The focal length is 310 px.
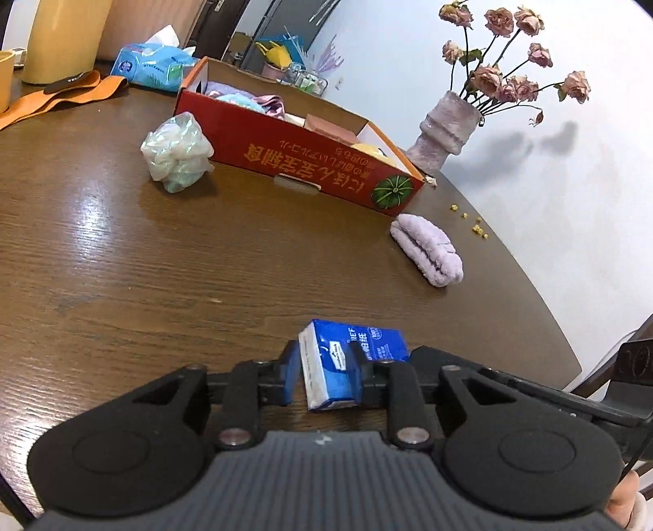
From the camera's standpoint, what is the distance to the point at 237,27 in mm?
3221

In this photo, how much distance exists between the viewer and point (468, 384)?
0.09 m

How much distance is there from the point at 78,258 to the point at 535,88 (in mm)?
936

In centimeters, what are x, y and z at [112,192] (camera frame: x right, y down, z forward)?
(-17.5, -6.7, 20.0)

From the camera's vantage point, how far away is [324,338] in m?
0.17

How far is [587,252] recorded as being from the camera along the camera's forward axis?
540mm

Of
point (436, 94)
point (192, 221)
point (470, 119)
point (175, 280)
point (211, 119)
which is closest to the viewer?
point (175, 280)

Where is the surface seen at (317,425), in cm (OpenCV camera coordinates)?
(-0.5, 9.0, 16.6)

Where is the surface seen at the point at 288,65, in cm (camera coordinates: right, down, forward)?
(-31.7, -179.3, 218.8)

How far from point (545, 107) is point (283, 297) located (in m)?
0.95

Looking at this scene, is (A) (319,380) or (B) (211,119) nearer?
(A) (319,380)

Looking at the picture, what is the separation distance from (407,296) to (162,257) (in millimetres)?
232

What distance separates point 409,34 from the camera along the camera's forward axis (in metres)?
1.22

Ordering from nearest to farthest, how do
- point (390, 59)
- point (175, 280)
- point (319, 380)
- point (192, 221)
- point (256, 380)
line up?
1. point (256, 380)
2. point (319, 380)
3. point (175, 280)
4. point (192, 221)
5. point (390, 59)

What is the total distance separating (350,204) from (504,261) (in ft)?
1.51

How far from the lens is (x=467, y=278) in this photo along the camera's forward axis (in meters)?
0.43

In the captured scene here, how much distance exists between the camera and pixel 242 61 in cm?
252.1

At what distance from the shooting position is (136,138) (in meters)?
0.26

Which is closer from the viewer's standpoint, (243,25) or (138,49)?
(138,49)

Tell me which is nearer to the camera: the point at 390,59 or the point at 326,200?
the point at 326,200

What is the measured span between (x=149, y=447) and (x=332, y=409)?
0.476ft

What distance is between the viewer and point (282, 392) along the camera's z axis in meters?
0.10

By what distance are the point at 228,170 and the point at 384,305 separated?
0.697ft
